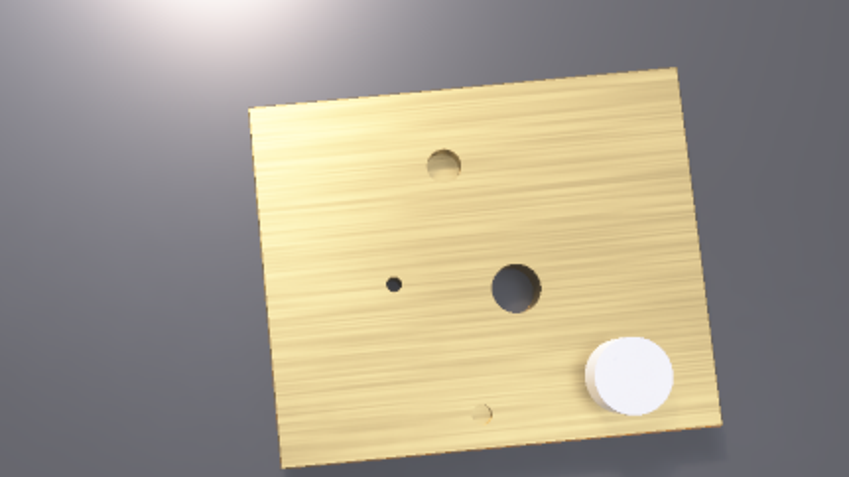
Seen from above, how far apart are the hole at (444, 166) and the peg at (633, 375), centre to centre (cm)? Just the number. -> 8.4
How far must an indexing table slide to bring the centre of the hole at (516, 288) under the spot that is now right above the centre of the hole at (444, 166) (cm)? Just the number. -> 4.4
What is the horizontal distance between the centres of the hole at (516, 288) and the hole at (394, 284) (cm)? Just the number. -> 3.8
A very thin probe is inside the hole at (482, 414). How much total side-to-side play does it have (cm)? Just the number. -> 0.6
